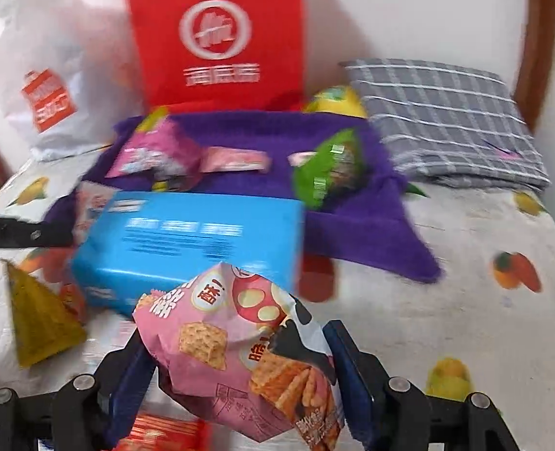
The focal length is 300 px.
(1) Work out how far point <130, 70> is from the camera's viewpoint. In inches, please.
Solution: Roughly 14.9 in
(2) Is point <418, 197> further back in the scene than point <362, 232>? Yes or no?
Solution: Yes
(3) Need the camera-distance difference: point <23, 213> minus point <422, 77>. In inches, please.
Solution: Roughly -4.0 in
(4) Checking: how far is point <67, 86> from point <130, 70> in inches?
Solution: Roughly 4.1 in
